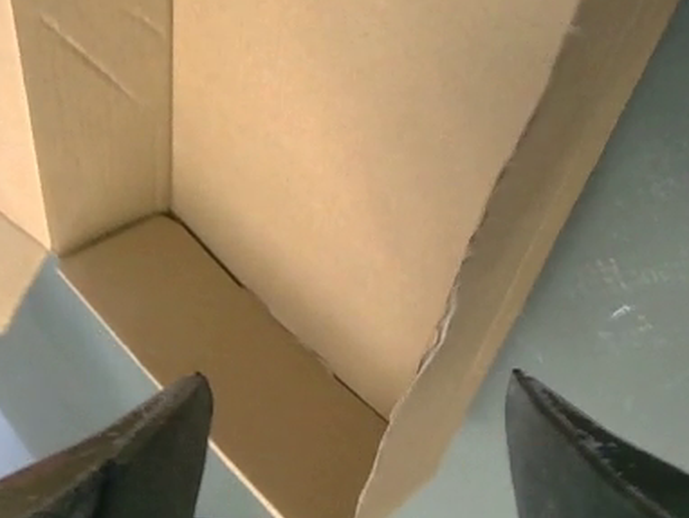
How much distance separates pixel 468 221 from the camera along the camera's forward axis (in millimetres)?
233

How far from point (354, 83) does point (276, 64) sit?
0.118ft

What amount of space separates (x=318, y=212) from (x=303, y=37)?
0.221ft

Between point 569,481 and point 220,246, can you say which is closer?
point 569,481

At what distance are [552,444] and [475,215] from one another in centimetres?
12.9

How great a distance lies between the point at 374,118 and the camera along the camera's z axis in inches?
9.43

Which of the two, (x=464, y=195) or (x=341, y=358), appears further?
(x=341, y=358)

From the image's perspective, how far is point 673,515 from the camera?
0.249 ft

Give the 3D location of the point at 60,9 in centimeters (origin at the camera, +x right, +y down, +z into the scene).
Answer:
(-9.8, -8.6, 25.2)

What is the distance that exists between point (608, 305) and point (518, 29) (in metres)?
0.089

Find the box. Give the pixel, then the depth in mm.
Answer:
(339, 89), 243 mm

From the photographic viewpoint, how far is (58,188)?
0.979 ft

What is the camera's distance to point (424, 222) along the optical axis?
0.246 metres

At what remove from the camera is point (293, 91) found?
25.9 centimetres

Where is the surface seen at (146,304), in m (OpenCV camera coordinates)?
(-0.086, 0.020, 0.310)

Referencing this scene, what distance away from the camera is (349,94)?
0.793ft

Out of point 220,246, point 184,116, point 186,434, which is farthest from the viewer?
point 220,246

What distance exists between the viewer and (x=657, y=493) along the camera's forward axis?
84 millimetres
